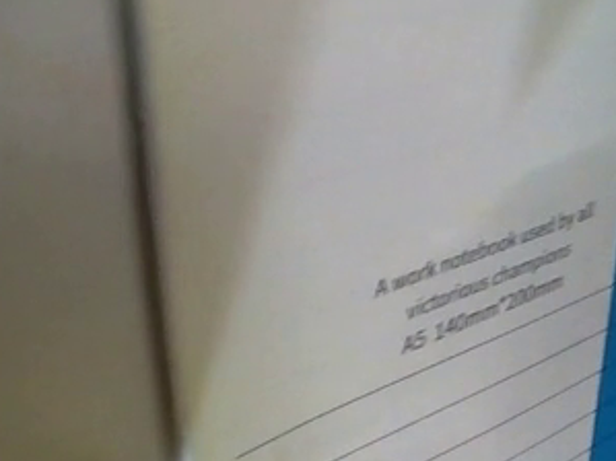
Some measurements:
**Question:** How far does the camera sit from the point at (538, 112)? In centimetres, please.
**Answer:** Estimated at 10.7cm.

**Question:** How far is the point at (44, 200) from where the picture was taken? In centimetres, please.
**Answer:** Looks like 7.3cm.

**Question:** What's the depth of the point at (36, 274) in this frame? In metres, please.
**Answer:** Roughly 0.075m.

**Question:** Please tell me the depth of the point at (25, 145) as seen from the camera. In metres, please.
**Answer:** Roughly 0.070m from the viewpoint.

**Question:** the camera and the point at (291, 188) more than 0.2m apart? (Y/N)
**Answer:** N

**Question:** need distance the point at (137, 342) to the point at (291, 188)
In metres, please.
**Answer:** Approximately 0.023m.

